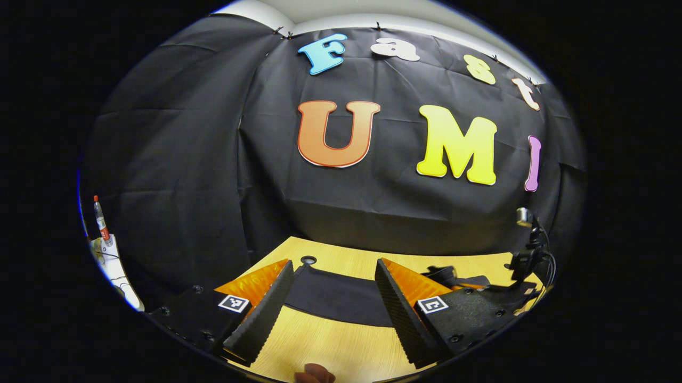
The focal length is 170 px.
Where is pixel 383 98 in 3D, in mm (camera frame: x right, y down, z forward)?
(155, -386, 499)

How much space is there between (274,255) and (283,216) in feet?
0.607

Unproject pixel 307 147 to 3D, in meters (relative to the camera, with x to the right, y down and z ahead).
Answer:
(-0.112, -0.186, 0.564)

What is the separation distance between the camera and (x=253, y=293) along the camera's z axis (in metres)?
0.076

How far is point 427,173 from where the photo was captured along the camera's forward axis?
0.498 metres

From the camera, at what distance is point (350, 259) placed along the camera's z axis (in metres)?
0.546

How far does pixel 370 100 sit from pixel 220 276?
1066 millimetres

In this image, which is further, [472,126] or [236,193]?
[236,193]

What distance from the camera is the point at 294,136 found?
1.884 feet

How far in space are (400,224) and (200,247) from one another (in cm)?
77.8

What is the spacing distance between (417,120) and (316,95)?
387mm

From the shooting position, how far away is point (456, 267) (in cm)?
47.2

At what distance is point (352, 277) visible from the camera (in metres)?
0.458

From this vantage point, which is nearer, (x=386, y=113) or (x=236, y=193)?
(x=386, y=113)

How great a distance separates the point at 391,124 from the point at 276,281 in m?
0.567

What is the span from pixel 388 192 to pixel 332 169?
0.660 feet

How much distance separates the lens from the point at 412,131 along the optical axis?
0.491 meters

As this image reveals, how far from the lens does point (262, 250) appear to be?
73.2 centimetres

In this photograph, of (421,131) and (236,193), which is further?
(236,193)

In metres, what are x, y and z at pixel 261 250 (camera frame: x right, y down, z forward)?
(-0.382, 0.308, 0.731)

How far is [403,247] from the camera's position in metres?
0.567
